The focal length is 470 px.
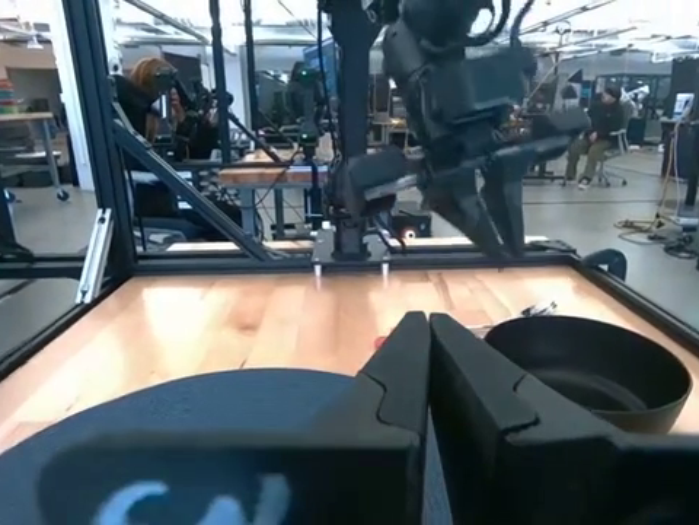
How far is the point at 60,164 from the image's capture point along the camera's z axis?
369.2cm

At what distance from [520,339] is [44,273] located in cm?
66.5

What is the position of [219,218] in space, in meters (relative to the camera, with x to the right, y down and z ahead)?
(-0.186, -0.064, 0.688)

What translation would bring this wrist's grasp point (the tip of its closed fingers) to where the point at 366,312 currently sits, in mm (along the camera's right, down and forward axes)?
(3, 42, 451)

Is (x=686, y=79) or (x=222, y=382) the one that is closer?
(x=222, y=382)

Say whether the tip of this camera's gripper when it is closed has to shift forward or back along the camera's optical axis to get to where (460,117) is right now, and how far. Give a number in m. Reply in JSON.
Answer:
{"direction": "forward", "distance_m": 0.222}

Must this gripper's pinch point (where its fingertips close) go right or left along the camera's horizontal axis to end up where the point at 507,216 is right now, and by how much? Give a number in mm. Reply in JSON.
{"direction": "right", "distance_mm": 98}

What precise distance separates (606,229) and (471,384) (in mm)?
3524

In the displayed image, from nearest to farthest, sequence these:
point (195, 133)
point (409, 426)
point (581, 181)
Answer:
point (409, 426), point (195, 133), point (581, 181)

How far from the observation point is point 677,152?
10.005 feet

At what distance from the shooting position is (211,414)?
0.380m

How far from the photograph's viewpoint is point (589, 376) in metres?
0.399

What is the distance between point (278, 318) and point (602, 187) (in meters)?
4.225

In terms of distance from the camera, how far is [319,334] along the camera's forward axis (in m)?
0.513

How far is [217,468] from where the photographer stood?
0.112ft

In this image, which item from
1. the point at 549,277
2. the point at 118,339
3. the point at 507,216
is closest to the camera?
the point at 507,216

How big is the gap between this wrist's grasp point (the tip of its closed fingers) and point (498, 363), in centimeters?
3.4

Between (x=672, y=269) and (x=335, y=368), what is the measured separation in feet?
9.044

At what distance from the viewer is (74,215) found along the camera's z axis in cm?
342.8

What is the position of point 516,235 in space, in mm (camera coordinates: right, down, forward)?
(122, -20, 336)

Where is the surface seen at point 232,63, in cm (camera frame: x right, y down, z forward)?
(-79.6, -135.8, 325.4)

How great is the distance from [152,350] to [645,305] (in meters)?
0.543

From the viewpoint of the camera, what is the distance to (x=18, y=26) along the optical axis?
3.519m

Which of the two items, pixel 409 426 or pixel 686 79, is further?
pixel 686 79

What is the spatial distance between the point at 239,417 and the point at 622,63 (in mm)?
4700

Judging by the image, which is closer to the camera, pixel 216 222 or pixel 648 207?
pixel 216 222

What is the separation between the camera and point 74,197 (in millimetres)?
3826
